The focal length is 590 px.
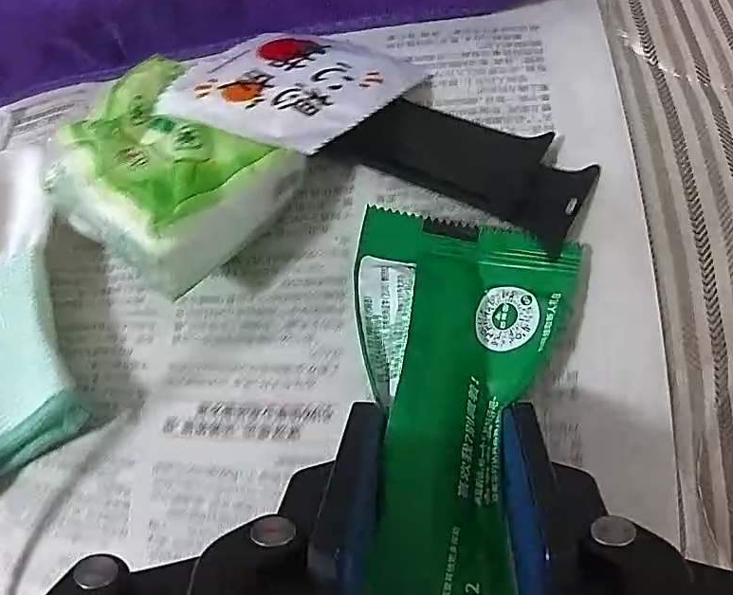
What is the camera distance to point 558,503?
0.278ft

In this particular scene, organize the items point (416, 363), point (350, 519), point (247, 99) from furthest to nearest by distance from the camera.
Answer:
point (247, 99) → point (416, 363) → point (350, 519)

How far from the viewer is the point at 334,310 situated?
15.3 centimetres

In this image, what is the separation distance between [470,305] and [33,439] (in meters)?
0.129

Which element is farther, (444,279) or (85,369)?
(85,369)

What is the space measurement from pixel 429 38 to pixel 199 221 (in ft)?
0.328

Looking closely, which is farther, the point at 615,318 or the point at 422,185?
the point at 422,185

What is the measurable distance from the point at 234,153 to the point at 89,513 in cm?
10.8

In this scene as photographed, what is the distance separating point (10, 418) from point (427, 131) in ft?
0.481

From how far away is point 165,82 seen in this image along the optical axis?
0.537 ft

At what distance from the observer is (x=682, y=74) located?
156 mm

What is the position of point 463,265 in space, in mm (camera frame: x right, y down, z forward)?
(23, -8, 138)

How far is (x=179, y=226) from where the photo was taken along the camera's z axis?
137 mm

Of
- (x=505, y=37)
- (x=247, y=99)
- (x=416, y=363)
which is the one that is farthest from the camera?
(x=505, y=37)

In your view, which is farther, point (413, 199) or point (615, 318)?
point (413, 199)

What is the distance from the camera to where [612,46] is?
165 mm

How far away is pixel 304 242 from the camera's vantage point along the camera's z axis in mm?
162

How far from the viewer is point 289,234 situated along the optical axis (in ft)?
0.539

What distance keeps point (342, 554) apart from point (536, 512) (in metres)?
0.030

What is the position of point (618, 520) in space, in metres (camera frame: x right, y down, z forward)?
(0.036, 0.034, 0.076)

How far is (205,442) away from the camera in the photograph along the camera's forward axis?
5.78 inches

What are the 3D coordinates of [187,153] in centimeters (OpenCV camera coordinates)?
(-4.7, -3.6, 14.4)

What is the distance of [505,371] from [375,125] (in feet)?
0.256
